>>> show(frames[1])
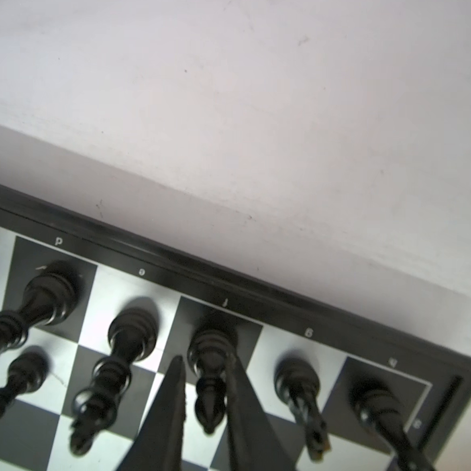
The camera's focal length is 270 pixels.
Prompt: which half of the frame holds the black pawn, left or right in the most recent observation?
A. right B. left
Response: B.

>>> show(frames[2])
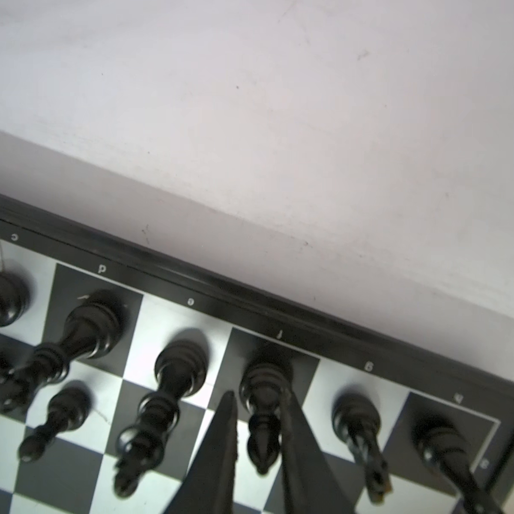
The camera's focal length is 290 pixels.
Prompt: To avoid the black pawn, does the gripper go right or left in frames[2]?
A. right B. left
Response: A.

